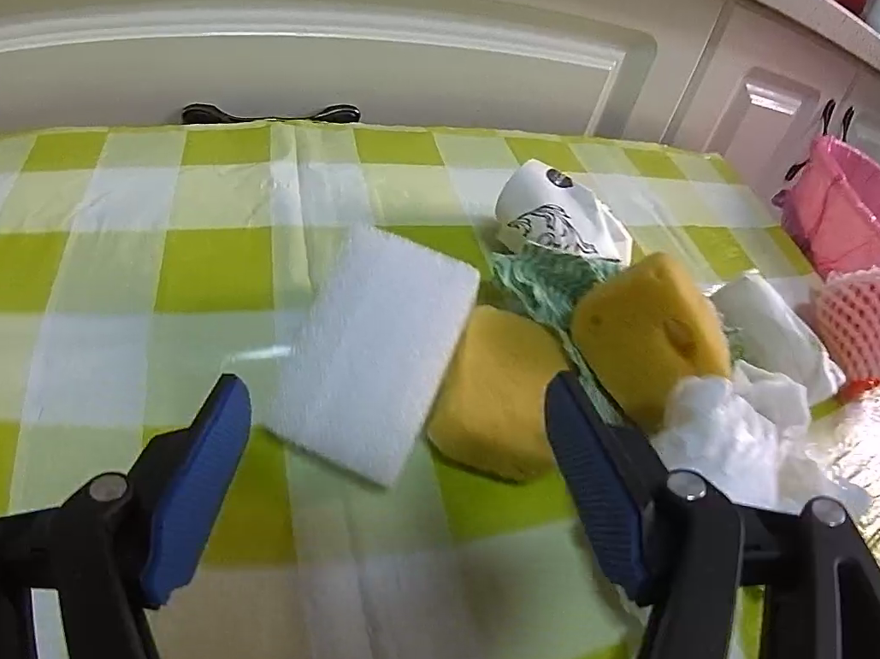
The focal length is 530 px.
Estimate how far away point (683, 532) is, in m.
0.065
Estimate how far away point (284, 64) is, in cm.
34.4
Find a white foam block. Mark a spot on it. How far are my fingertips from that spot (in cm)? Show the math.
Where the fingertips would meet: pixel (397, 388), depth ≈ 13.1 cm
White foam block: pixel (380, 334), depth ≈ 17.8 cm
Forward = object depth - fingertip depth = 17.8 - 13.1 = 4.7 cm
Right of the fingertips ≈ -0.6 cm
Down from the fingertips ≈ -0.6 cm
Distance = √(forward² + right² + down²) = √(4.7² + (-0.6)² + (-0.6)²) = 4.8 cm
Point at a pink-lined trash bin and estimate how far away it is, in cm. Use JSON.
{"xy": [850, 214], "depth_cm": 31.7}
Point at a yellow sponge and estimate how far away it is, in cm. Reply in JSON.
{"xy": [488, 407], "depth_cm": 18.3}
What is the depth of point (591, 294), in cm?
20.8
